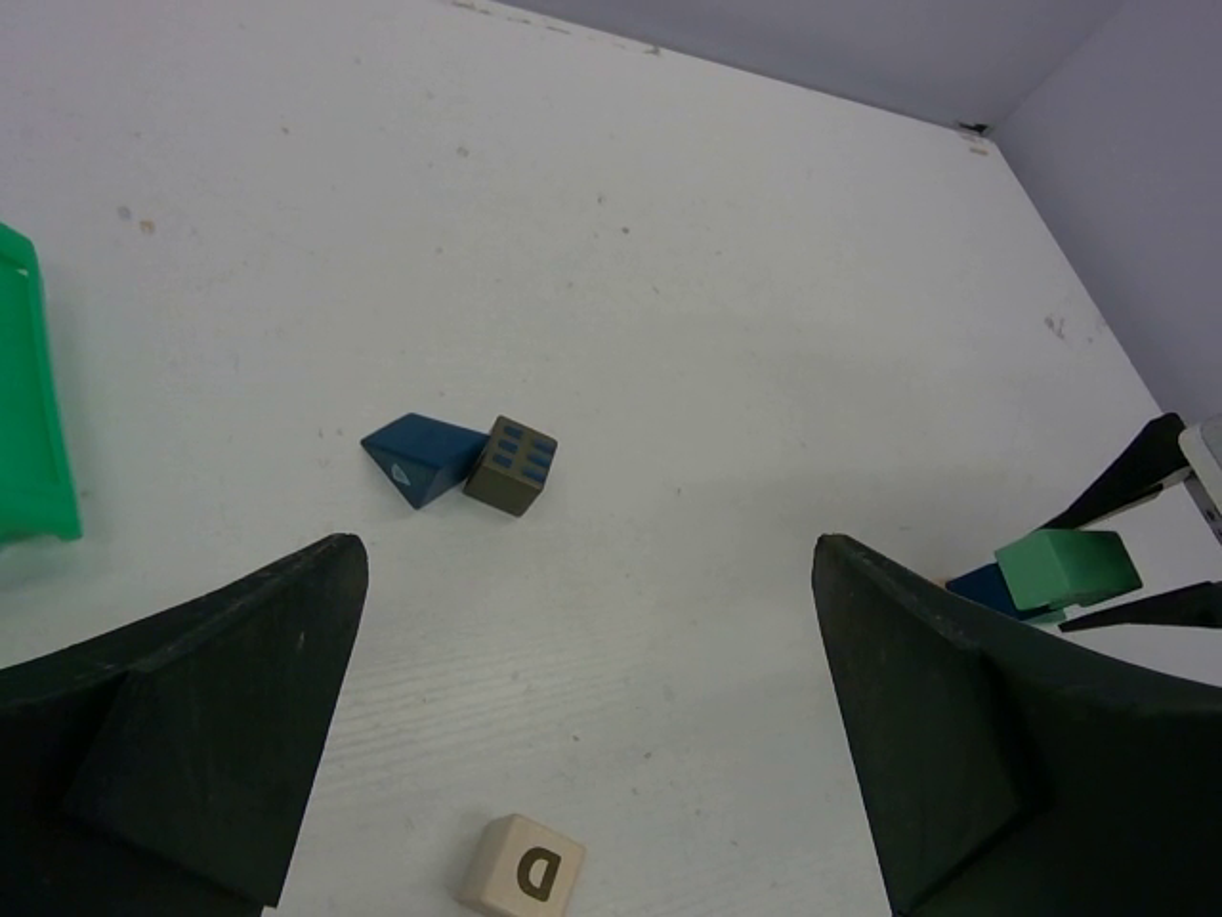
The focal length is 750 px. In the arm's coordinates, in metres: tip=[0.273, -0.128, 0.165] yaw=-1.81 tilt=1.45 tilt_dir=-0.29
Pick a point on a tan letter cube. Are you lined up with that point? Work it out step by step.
Tan letter cube: pixel (524, 870)
Where the gripper would land if lowered vertically: (415, 767)
Error right in the image ≈ 0.036 m
Error up in the image ≈ -0.035 m
Image right, in the arm's axes = (cos(yaw), sin(yaw)) = (cos(-1.81), sin(-1.81)) = (-0.237, -0.972)
Image up, in the arm's axes = (-sin(yaw), cos(yaw)) = (0.972, -0.237)
Move = error right · image right + error up · image up = 0.036 · (-0.237, -0.972) + (-0.035) · (0.972, -0.237) = (-0.043, -0.027) m
New position = tip + move = (0.273, -0.128) + (-0.043, -0.027) = (0.230, -0.155) m
Distance to move = √((-0.043)² + (-0.027)²) = 0.051 m
Lined up (within 0.02 m)? 0.051 ≥ 0.02, so no
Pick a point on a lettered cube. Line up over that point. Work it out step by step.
Lettered cube: pixel (506, 478)
Where the gripper would land if lowered vertically: (415, 767)
Error right in the image ≈ 0.016 m
Error up in the image ≈ 0.113 m
Image right, in the arm's axes = (cos(yaw), sin(yaw)) = (cos(-1.81), sin(-1.81)) = (-0.237, -0.972)
Image up, in the arm's axes = (-sin(yaw), cos(yaw)) = (0.972, -0.237)
Move = error right · image right + error up · image up = 0.016 · (-0.237, -0.972) + 0.113 · (0.972, -0.237) = (0.106, -0.042) m
New position = tip + move = (0.273, -0.128) + (0.106, -0.042) = (0.379, -0.170) m
Distance to move = √(0.106² + (-0.042)²) = 0.114 m
Lined up before the move (within 0.02 m)? 0.114 ≥ 0.02, so no
